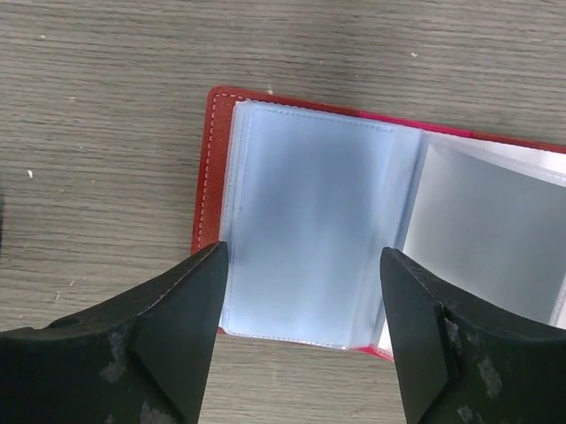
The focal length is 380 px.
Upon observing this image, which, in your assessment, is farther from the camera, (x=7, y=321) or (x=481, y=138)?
(x=7, y=321)

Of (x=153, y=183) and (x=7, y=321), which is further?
(x=7, y=321)

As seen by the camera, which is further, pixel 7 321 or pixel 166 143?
pixel 7 321

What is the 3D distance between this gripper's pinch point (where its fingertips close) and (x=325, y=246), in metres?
0.012

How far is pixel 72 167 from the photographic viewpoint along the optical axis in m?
0.161

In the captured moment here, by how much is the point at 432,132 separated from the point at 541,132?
0.148 ft

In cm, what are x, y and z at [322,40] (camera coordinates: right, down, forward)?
(1.5, -6.5, 14.3)

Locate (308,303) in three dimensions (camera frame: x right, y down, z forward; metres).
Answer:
(0.011, 0.039, 0.162)

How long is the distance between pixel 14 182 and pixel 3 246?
3.0cm

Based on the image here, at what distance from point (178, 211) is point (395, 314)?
3.80 inches

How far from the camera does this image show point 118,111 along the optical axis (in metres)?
0.155

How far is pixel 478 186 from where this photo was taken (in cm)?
13.8

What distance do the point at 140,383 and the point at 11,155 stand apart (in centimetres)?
13.0

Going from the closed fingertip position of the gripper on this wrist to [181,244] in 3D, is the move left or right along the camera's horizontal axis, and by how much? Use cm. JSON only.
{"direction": "left", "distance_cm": 5.0}

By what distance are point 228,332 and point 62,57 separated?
12.8 centimetres

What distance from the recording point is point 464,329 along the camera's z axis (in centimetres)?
7.0

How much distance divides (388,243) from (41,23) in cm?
15.8

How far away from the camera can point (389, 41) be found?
14.2cm

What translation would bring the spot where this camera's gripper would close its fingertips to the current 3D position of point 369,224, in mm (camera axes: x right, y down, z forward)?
(28, -12, 3)

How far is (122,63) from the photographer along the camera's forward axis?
0.150 m

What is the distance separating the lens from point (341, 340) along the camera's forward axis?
16.6 cm

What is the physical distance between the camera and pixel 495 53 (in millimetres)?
140

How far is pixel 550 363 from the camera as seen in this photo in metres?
0.045

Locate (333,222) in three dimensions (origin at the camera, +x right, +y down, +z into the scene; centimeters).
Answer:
(2.0, 0.4, 15.2)

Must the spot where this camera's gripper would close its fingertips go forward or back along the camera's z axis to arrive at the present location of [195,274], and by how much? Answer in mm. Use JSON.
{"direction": "back", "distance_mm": 34}
